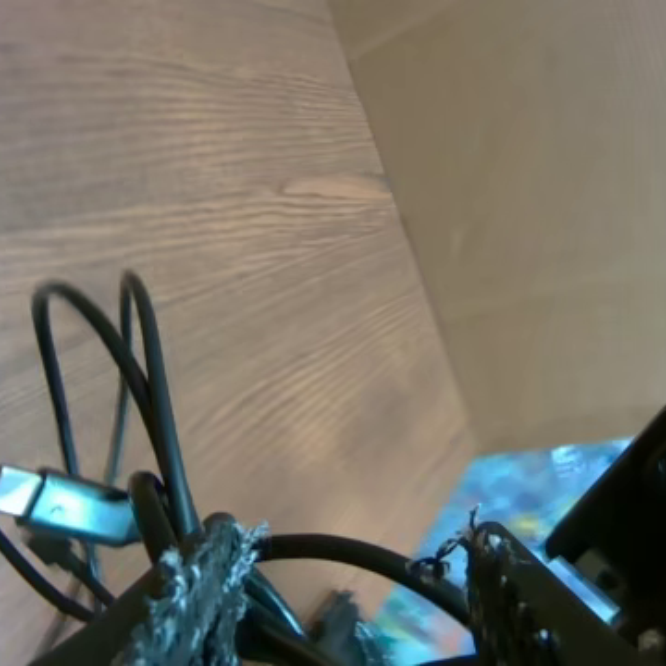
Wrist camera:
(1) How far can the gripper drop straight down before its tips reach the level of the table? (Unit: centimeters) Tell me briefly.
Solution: The fingertips are 29.5 cm off the table.
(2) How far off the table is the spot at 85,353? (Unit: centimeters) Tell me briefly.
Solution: The spot at 85,353 is 0.0 cm above the table.
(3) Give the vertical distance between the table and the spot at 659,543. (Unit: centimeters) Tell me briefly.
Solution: Relative to the table, the height of the spot at 659,543 is 32.4 cm.
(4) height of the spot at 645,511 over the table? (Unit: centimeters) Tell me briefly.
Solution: Relative to the table, the height of the spot at 645,511 is 32.2 cm.
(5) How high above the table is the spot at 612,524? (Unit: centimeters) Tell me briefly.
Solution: Measured up from the table, the spot at 612,524 is at 31.2 cm.
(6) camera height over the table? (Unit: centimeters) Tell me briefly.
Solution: The camera is 35.3 cm above the table.
